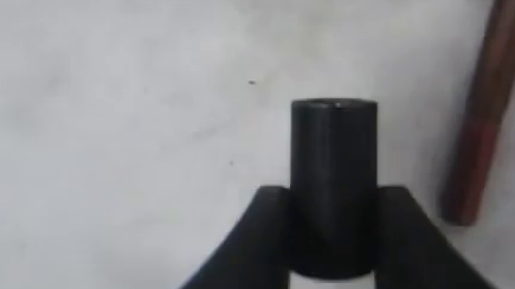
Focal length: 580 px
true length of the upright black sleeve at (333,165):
0.03 meters
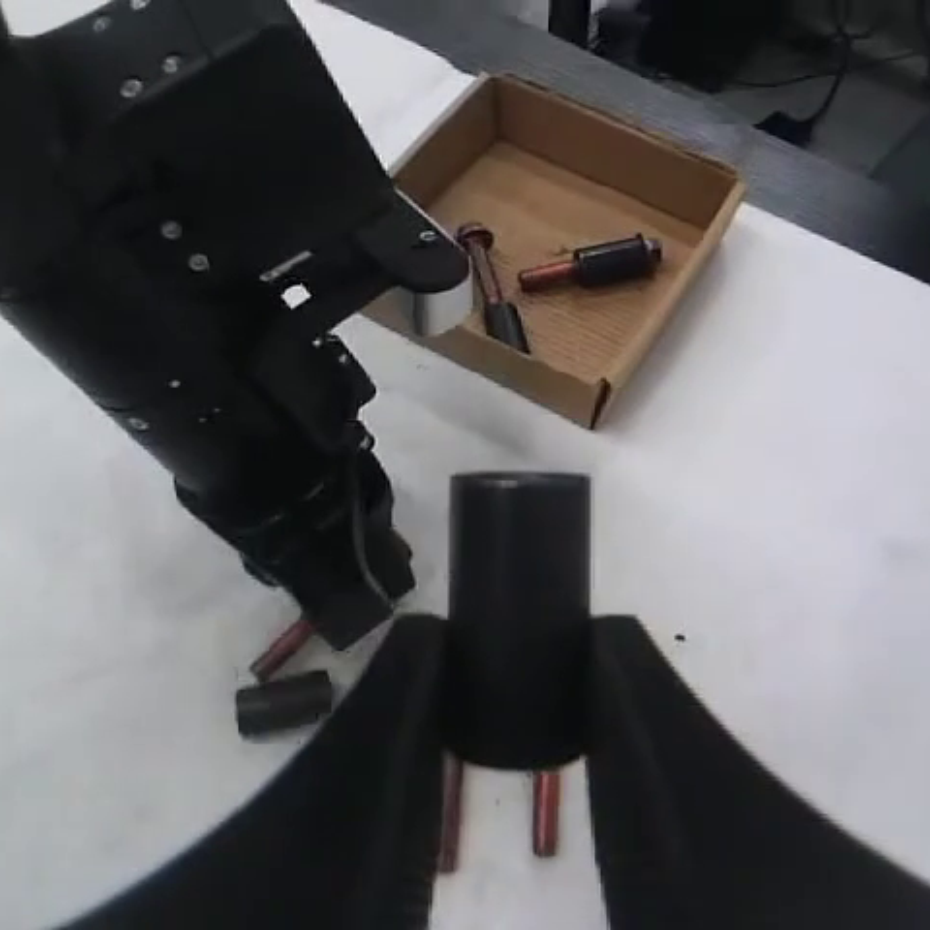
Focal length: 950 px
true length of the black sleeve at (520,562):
0.03 meters
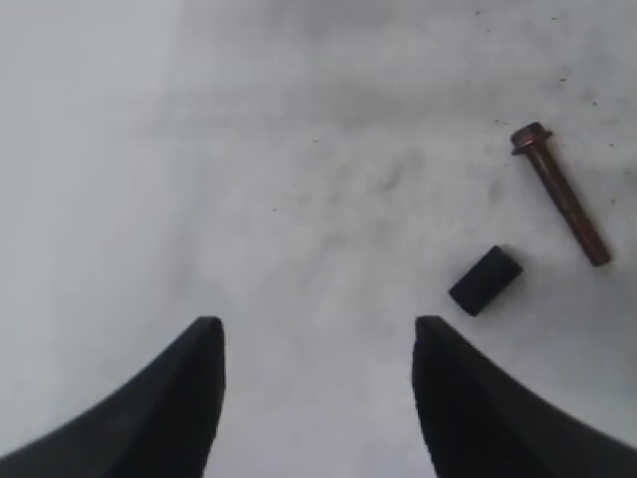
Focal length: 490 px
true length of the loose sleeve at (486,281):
0.03 meters
